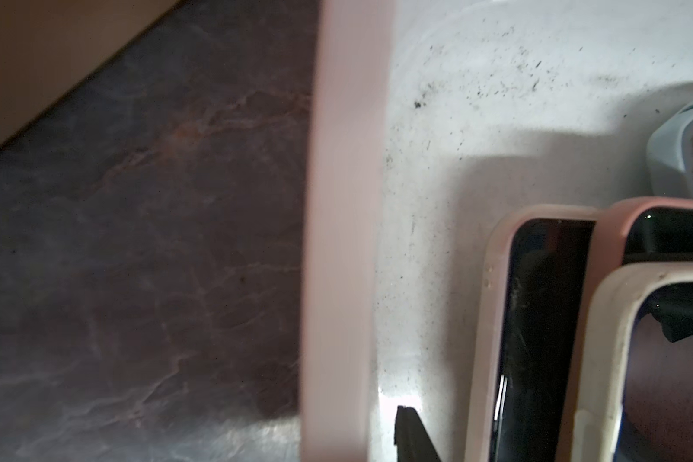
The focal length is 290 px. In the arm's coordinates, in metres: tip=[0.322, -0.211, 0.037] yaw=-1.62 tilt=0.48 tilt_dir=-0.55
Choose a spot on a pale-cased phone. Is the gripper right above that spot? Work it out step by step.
Pale-cased phone: at (540, 360)
Spot straight below the gripper: (358, 385)
Offset right in the image ≈ 0.055 m
Offset up in the image ≈ 0.018 m
Image right, in the arm's axes = (cos(yaw), sin(yaw)) = (cos(-1.62), sin(-1.62)) = (-0.049, -0.999)
Image up, in the arm's axes = (-sin(yaw), cos(yaw)) = (0.999, -0.049)
Move = offset right × image right + offset up × image up = 0.055 × (-0.049, -0.999) + 0.018 × (0.999, -0.049) = (0.015, -0.056) m
Goal = tip + move = (0.322, -0.211) + (0.015, -0.056) = (0.337, -0.267) m
Length of the move = √(0.015² + (-0.056)²) = 0.058 m
Lined up (within 0.02 m)? 0.058 ≥ 0.02, so no
